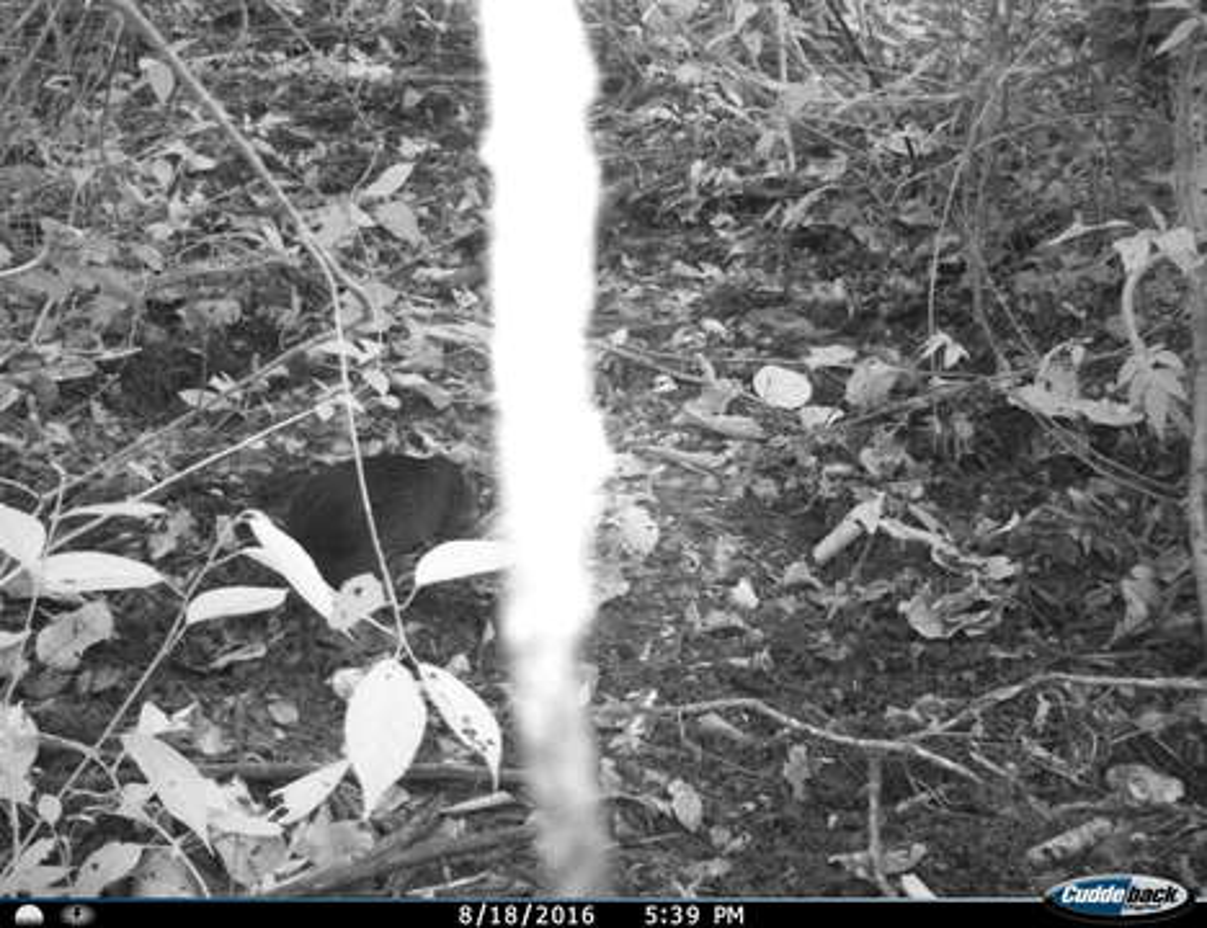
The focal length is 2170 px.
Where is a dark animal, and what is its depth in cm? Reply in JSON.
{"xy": [395, 511], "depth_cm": 463.7}
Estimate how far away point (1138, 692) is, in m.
4.130
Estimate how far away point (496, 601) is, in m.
4.477
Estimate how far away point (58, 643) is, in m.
4.156
